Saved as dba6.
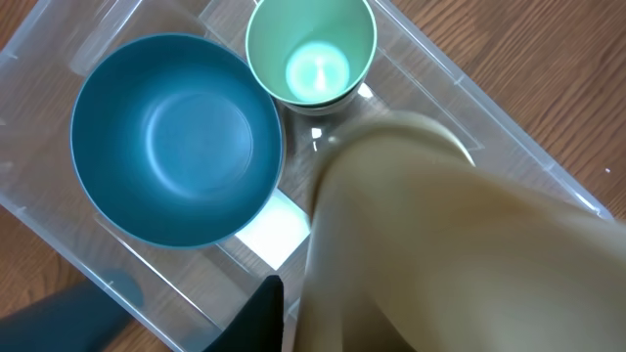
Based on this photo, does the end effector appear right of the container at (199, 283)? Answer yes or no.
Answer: yes
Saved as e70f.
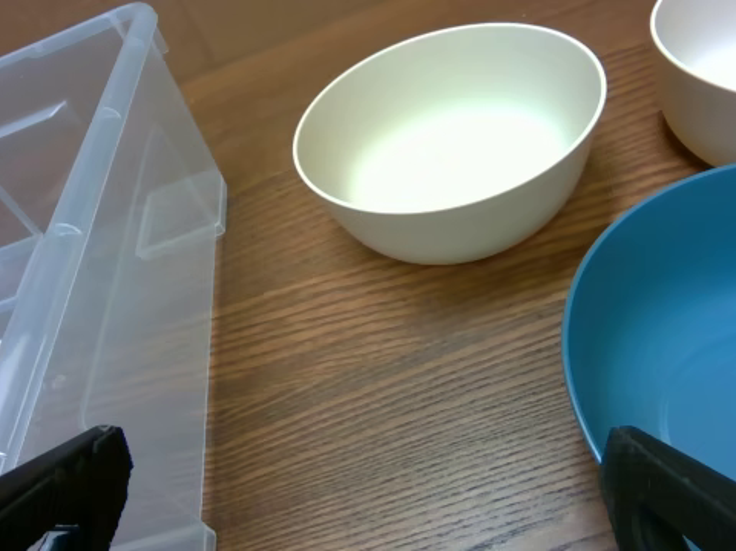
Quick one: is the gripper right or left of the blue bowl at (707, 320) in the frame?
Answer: left
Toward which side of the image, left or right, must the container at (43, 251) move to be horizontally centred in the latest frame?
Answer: right
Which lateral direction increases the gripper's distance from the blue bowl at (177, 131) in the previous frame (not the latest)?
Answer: right
